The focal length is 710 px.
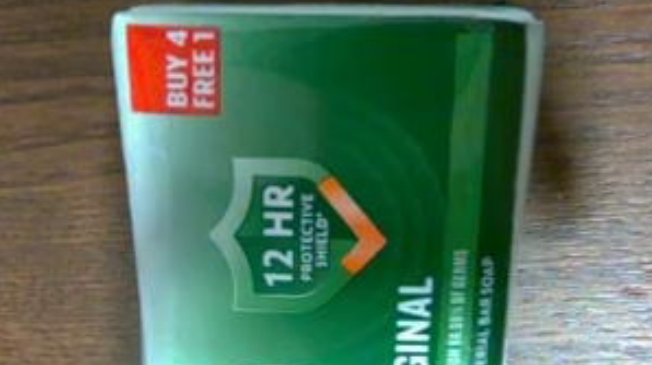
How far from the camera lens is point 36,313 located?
13.2cm

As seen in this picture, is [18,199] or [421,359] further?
[18,199]

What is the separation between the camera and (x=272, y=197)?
0.093m

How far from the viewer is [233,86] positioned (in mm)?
90

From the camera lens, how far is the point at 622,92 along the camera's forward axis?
116 mm

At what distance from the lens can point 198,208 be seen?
9.5 cm

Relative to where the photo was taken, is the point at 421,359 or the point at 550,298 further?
the point at 550,298

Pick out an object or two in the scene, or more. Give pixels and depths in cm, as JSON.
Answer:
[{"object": "green Detol soap box", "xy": [320, 280], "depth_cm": 9.6}]

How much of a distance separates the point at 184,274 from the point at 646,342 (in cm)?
8.4

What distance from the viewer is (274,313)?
97 millimetres

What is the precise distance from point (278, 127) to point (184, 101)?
0.041ft

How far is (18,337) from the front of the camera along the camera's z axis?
133 mm

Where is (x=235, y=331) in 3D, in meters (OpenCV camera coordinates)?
(-0.012, 0.020, 0.099)

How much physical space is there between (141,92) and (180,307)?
30 mm

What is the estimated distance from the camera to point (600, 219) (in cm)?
12.1

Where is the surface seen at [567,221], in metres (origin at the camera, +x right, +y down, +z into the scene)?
(0.042, 0.007, 0.122)

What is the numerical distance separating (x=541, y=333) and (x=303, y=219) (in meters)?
0.058
